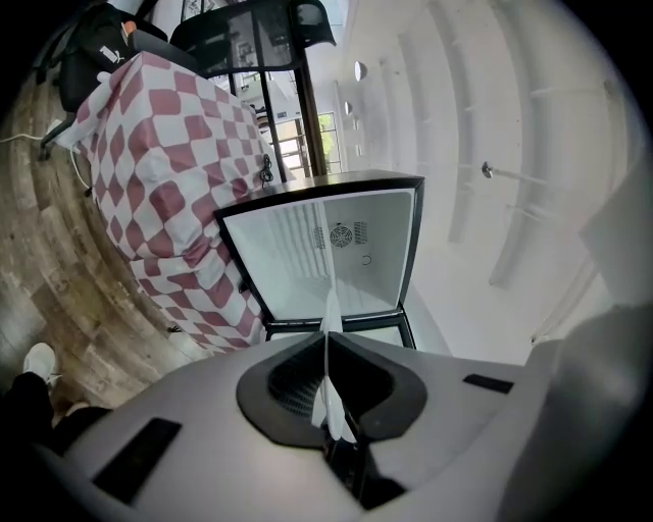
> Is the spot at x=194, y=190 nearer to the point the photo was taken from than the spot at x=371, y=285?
Yes.
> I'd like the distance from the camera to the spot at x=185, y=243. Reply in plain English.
That's 236 mm.
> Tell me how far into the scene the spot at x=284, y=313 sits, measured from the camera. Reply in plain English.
It's about 498 mm away.
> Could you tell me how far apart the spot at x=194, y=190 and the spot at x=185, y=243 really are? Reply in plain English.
Around 118 mm, point to point.
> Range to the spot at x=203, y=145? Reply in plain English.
It's roughly 259 mm from the lens.
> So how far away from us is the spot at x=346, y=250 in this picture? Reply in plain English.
574 mm.
